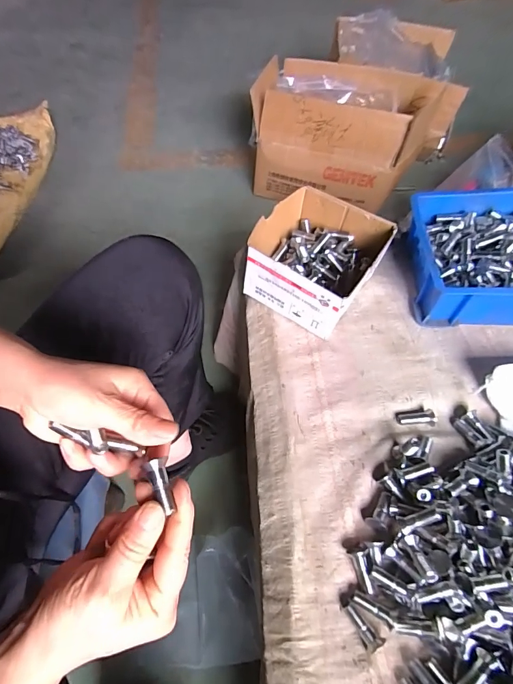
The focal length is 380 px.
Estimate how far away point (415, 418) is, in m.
0.414
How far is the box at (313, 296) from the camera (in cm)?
49.1
